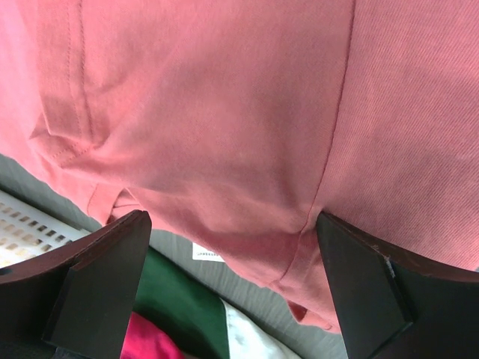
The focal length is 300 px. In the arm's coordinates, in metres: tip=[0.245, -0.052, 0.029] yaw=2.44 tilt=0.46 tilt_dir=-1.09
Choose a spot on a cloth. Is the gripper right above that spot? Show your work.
Cloth: at (233, 119)
Going straight down, the gripper lands at: (238, 210)
Gap right in the picture ≈ -0.006 m
Gap up in the picture ≈ 0.047 m
Picture right, in the arm's axes = (cos(yaw), sin(yaw)) = (cos(2.44), sin(2.44)) = (-0.764, 0.645)
Picture up, in the arm's axes = (-sin(yaw), cos(yaw)) = (-0.645, -0.764)
Move = gap right * picture right + gap up * picture up = -0.006 * (-0.764, 0.645) + 0.047 * (-0.645, -0.764) = (-0.026, -0.040) m
Target = tip + move = (0.245, -0.052) + (-0.026, -0.040) = (0.219, -0.092) m
Length of the move = sqrt((-0.026)^2 + (-0.040)^2) = 0.048 m
Lined up (within 0.02 m)? 0.048 >= 0.02, so no
